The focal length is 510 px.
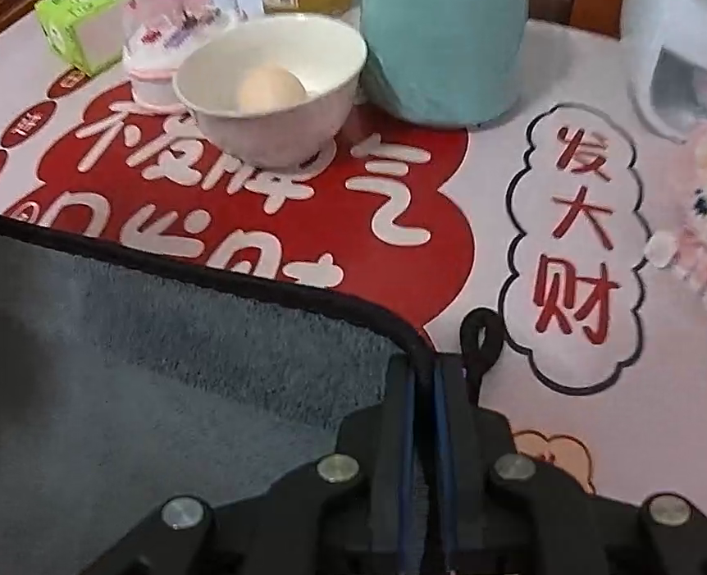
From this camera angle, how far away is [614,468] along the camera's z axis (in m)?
0.182

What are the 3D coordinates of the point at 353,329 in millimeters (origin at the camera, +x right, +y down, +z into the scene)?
(0, 11, 135)

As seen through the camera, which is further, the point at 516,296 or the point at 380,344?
the point at 516,296

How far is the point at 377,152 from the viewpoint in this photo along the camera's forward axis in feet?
0.985

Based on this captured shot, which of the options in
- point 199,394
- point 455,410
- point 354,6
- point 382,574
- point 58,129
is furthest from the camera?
point 354,6

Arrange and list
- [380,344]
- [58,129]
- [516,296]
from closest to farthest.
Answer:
[380,344] < [516,296] < [58,129]

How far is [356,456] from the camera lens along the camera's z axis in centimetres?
8.5

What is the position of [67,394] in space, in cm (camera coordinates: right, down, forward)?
(-10.9, 4.2, 16.6)

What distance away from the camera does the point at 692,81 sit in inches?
9.78

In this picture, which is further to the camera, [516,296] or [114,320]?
[516,296]

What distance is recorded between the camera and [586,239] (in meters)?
0.251

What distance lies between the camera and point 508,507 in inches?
2.83

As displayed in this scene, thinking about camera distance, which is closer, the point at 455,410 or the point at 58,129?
the point at 455,410

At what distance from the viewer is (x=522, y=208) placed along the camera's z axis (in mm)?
267

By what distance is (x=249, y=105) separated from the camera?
0.267m

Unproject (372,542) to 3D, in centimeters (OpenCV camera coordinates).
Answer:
(0.2, 3.8, 6.7)

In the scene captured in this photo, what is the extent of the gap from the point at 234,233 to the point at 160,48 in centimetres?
16.7

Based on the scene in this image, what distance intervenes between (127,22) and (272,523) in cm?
38.9

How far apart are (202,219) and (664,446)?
265 mm

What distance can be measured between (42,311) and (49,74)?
0.370 metres

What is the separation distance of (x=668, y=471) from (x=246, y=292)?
18.7cm

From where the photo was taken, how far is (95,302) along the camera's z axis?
16.7 cm

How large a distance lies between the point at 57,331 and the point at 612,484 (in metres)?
0.232
